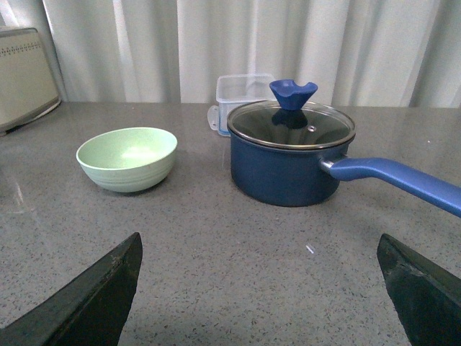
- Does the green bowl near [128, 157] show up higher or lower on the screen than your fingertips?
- higher
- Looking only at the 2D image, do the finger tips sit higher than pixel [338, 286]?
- yes
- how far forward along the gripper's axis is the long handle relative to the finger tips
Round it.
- roughly 14 cm
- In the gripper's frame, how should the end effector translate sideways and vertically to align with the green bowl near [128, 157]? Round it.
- 17 cm to the left, 13 cm down
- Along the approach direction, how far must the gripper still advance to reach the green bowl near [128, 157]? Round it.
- roughly 33 cm
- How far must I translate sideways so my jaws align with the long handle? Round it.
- 14 cm to the right
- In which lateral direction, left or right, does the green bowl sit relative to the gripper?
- left
